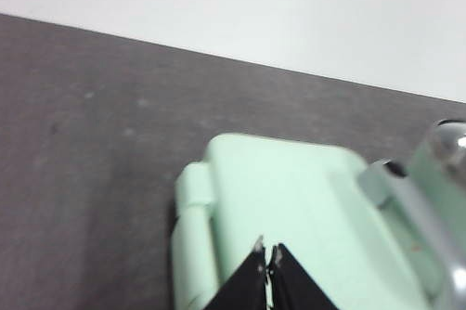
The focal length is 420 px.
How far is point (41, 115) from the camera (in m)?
0.460
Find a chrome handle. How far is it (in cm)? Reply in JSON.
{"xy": [443, 268], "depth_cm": 28.4}
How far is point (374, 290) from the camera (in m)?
0.287
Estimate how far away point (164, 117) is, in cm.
53.4
